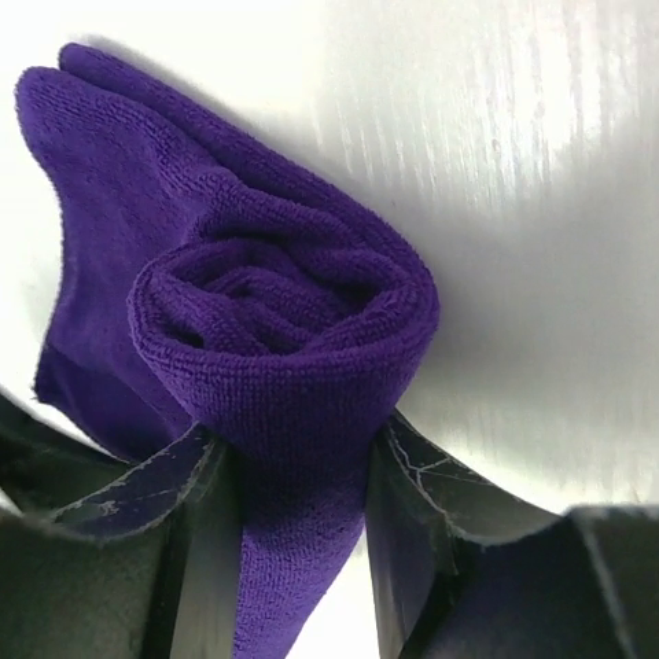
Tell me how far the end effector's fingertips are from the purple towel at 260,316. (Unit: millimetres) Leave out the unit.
31
